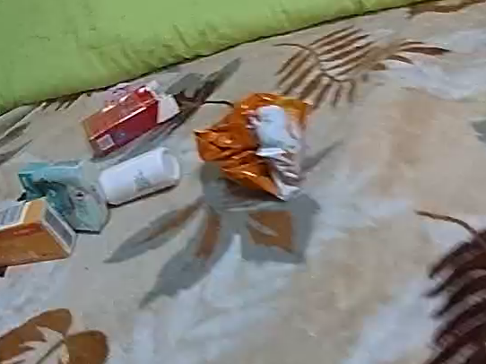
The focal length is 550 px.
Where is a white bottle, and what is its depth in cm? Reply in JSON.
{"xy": [141, 177], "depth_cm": 40.6}
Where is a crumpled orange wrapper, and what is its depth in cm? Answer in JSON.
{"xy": [246, 142], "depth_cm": 35.6}
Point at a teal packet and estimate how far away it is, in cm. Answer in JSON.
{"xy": [66, 191], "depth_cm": 41.3}
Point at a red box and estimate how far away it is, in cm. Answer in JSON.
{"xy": [127, 119], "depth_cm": 49.9}
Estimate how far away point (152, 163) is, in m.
0.40
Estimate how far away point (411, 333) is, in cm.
24.8
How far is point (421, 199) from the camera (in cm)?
30.6
